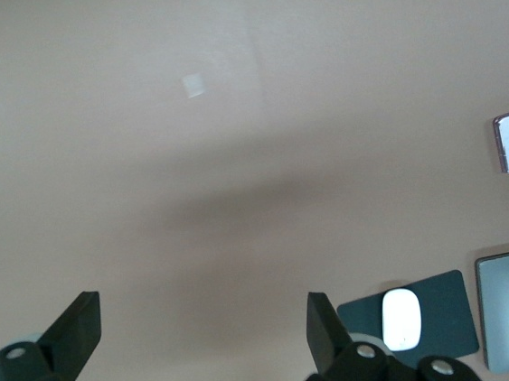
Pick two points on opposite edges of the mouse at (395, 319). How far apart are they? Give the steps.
True size ≈ 6.0 cm
Edges: (382, 319), (420, 319)
Apparent size = 420 - 382 = 38 px
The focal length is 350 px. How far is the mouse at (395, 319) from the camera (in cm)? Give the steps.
Depth = focal length × true size / apparent size = 350 × 6.0 / 38 = 55.3 cm
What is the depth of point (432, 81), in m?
0.49
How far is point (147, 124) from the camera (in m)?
0.52
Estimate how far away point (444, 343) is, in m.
0.58
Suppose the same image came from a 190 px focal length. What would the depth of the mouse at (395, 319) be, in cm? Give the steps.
Depth = focal length × true size / apparent size = 190 × 6.0 / 38 = 30.0 cm
